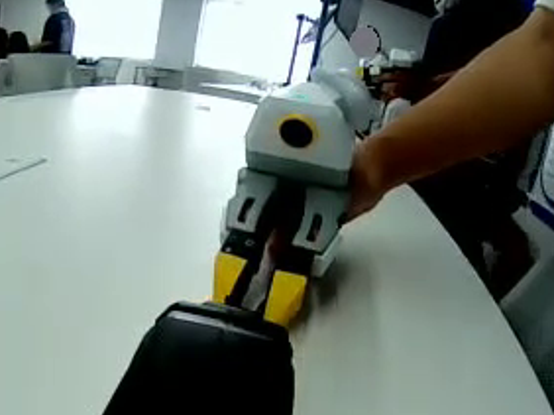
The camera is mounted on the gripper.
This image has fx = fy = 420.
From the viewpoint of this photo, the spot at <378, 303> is 325 mm away.
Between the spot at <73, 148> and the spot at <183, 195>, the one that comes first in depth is the spot at <183, 195>.
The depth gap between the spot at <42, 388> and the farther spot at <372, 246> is 298 mm.
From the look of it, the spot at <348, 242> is 438 mm from the camera.
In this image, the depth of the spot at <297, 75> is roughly 3291 mm.
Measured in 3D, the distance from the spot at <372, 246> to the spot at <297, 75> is 3055 mm.
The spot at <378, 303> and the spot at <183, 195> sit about 239 mm from each other.
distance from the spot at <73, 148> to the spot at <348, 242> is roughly 411 mm
